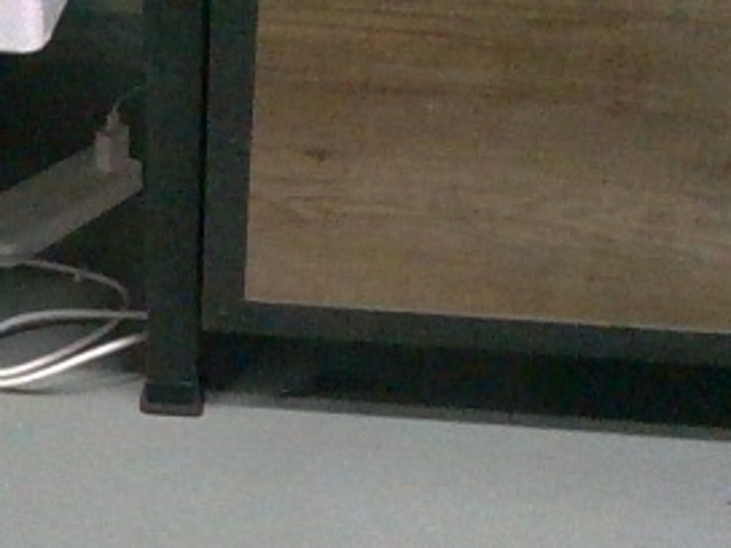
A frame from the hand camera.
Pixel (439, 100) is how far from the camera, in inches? 28.7 in
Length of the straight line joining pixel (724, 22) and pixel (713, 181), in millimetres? 115 mm
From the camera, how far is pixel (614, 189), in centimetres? 76.1 cm
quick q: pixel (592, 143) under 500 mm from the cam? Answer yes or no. no
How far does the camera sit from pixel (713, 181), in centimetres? 76.1 cm
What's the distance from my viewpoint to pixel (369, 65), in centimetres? 70.0 cm
